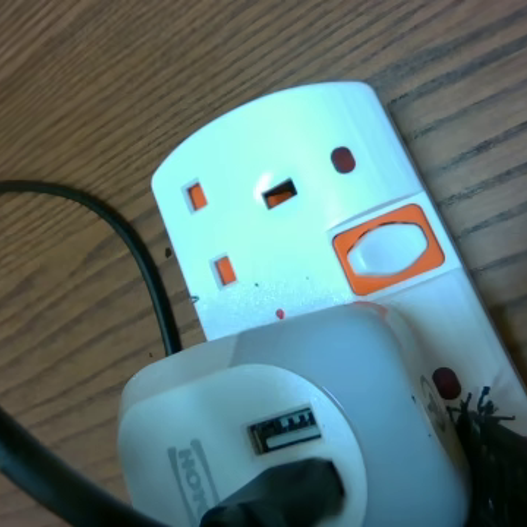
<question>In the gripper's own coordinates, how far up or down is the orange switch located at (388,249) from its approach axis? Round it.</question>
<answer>up by 3 centimeters</answer>
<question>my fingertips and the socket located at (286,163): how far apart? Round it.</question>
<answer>7 centimeters</answer>
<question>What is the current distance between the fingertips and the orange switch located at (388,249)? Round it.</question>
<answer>5 centimeters</answer>
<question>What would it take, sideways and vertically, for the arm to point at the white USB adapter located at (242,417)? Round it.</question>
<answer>right by 0 centimeters; up by 1 centimeter</answer>
